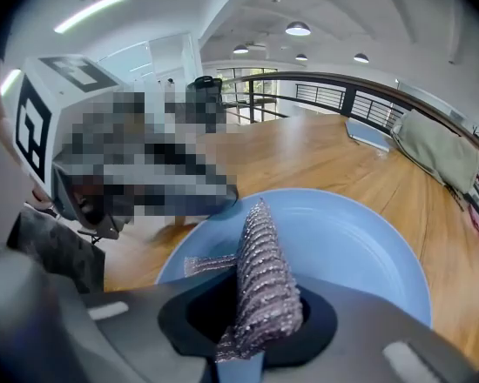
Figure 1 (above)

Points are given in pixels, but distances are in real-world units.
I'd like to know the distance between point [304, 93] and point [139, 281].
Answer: 275.4 inches
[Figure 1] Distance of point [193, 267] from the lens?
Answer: 4.4 inches
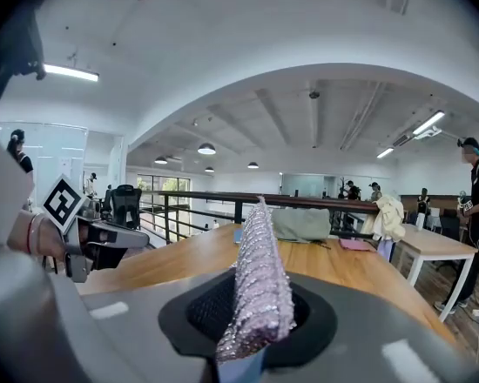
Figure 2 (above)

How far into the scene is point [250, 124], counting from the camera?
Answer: 176.5 inches
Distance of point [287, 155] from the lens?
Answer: 220.9 inches
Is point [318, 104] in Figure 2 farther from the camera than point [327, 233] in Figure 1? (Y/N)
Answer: Y
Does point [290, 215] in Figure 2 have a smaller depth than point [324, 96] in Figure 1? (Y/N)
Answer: Y
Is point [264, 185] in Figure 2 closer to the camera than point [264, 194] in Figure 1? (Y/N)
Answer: N
